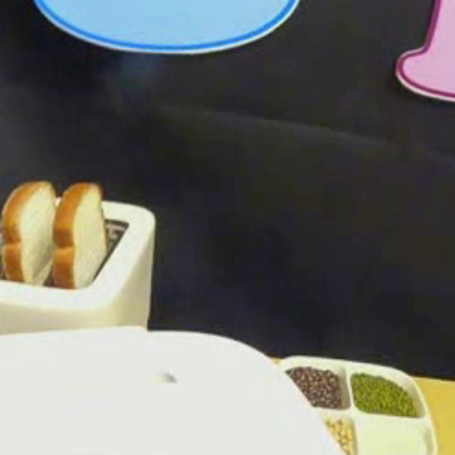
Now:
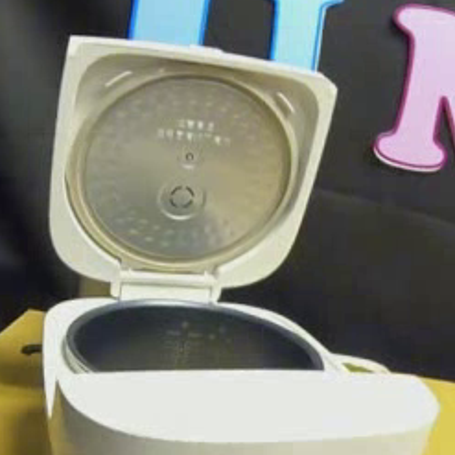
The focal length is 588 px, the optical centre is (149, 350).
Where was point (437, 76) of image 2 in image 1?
out of view
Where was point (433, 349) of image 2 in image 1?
out of view
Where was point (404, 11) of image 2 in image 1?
out of view
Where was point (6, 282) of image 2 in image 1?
out of view
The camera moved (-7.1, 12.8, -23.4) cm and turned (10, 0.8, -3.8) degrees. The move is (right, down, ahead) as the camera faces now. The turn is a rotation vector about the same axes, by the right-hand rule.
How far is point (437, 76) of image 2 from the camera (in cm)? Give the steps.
Same point in image 1: out of view, so can't triangulate
Depth by eye ≈ 71.1 cm
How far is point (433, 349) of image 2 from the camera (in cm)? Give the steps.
Same point in image 1: out of view, so can't triangulate
Depth by eye ≈ 87.2 cm
